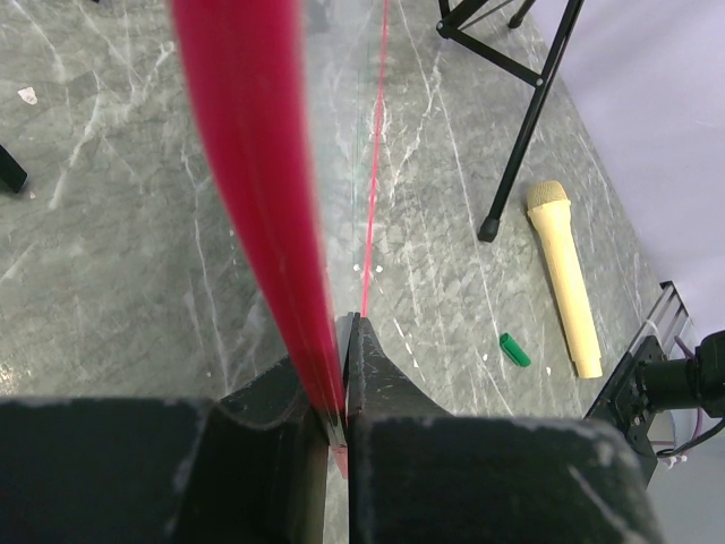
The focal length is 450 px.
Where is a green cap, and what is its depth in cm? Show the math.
Position in the image: (506, 342)
Edge pixels: (500, 336), (526, 365)
Span in the image = sqrt((526 - 500)^2 + (365 - 336)^2) = 39 px
Actual span: about 4.1 cm
Distance = focal length * actual span / span in the image = 450 * 4.1 / 39 = 47.3 cm
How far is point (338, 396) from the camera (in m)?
0.09
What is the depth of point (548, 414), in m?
0.46
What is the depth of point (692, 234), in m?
0.74
